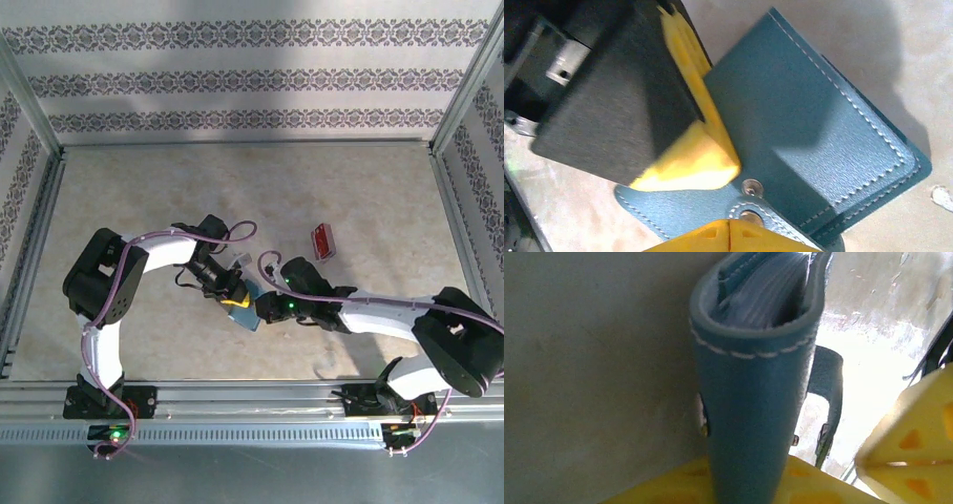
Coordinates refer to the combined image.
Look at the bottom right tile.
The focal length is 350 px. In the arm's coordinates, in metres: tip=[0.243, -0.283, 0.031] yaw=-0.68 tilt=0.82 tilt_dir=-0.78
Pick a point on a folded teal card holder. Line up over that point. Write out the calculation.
Folded teal card holder: pixel (755, 389)
Where the gripper would land: (696, 438)
Offset right in the picture ≈ -0.017 m (measured parallel to the ground, though from here the point appears right of the landing spot)
Offset up in the picture ≈ 0.048 m
Picture right, in the arm's axes = (cos(yaw), sin(yaw)) = (cos(-0.68), sin(-0.68)) = (0.778, -0.629)
Picture up, in the arm's axes = (-sin(yaw), cos(yaw)) = (0.629, 0.778)
Move = offset right × picture right + offset up × picture up = -0.017 × (0.778, -0.629) + 0.048 × (0.629, 0.778) = (0.017, 0.048) m
Goal = tip + move = (0.243, -0.283) + (0.017, 0.048) = (0.260, -0.235) m
Distance to move = √(0.017² + 0.048²) = 0.051 m
Lined up already (within 0.02 m)? 0.051 ≥ 0.02, so no
